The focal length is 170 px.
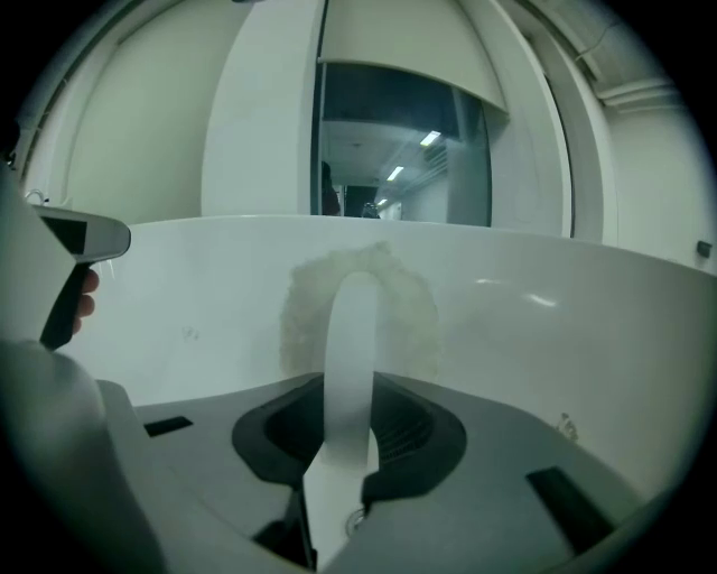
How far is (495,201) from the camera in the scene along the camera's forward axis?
0.62m

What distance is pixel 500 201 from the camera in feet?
1.95

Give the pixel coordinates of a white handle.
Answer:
(350,338)

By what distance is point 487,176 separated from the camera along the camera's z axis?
62.2cm
